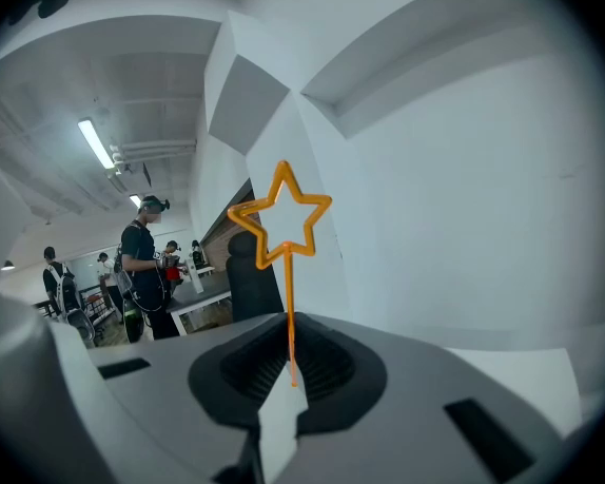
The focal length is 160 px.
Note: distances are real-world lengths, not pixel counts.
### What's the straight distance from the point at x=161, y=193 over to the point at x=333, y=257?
491.1 cm

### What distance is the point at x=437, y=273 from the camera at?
38.6 cm

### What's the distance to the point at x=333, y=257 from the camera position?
41.8 cm

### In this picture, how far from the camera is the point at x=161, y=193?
323.1 cm

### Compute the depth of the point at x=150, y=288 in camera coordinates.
91.3 cm

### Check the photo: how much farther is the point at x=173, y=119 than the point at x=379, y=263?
104.4 cm

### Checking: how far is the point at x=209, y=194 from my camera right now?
168.7 cm

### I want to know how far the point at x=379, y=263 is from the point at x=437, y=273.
18.6 cm

